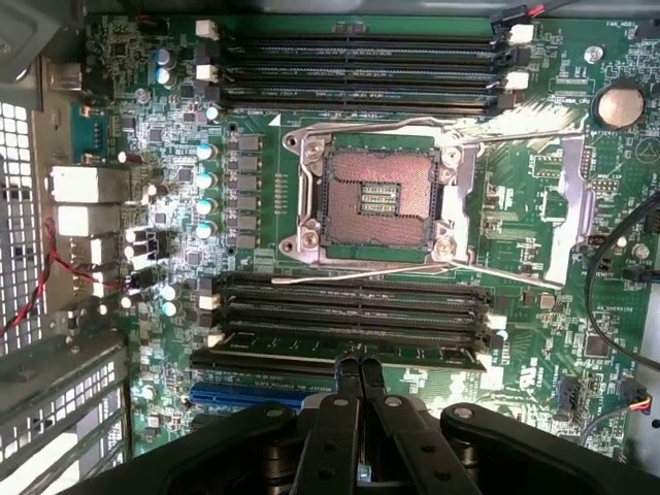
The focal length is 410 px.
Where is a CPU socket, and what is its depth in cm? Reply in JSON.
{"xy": [376, 197], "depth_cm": 21.2}
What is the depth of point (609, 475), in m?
0.074
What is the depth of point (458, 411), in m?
0.103
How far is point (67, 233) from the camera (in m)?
0.203
